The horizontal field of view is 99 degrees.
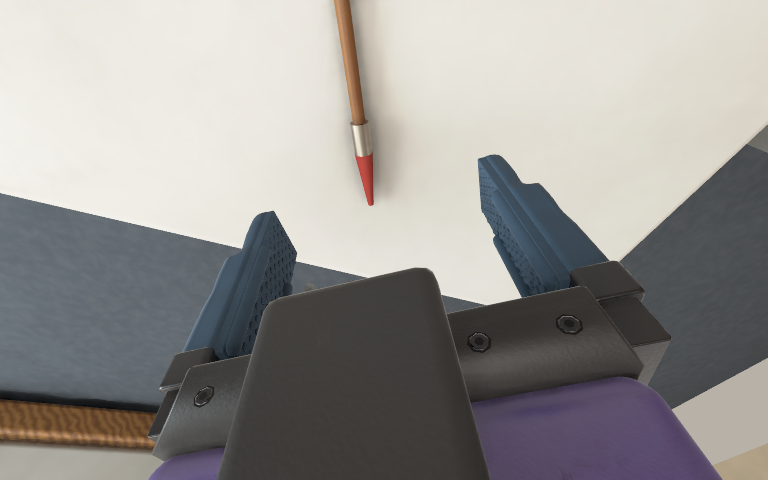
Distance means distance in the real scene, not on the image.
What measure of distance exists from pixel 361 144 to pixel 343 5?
0.11 meters

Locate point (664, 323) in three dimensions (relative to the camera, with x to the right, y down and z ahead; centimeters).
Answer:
(162.2, 48.3, 190.1)

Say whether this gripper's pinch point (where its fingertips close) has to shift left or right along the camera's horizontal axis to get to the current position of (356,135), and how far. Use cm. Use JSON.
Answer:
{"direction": "left", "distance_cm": 2.4}

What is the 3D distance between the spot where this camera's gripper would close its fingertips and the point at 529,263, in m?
0.07

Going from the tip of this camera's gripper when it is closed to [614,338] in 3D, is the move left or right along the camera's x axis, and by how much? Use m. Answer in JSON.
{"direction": "right", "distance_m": 0.045}

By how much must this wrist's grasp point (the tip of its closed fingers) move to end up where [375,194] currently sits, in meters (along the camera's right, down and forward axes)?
(-0.007, -0.036, 0.208)

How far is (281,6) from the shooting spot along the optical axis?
0.839ft

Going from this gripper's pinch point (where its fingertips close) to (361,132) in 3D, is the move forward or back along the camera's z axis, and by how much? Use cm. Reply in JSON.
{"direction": "forward", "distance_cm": 14.7}

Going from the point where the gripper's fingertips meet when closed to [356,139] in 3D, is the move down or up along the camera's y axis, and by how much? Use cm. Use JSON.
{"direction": "up", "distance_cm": 8.0}

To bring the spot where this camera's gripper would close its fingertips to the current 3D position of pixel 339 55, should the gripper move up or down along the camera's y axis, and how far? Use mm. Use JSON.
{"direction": "up", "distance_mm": 142}

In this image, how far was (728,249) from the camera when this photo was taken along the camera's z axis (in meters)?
1.55

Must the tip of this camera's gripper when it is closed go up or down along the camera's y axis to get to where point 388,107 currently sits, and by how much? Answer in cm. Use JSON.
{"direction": "up", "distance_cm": 11.0}

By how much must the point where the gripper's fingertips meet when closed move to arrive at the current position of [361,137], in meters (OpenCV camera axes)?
(-0.019, -0.081, 0.150)

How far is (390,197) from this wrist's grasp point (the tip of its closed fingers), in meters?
0.21

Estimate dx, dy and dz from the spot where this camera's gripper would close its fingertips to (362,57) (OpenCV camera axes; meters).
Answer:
(-0.016, -0.142, 0.124)

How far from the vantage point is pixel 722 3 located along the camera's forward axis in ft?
0.91

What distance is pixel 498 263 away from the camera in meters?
0.45

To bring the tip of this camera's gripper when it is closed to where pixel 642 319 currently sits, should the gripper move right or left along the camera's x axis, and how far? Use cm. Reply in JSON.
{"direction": "right", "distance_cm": 5.9}
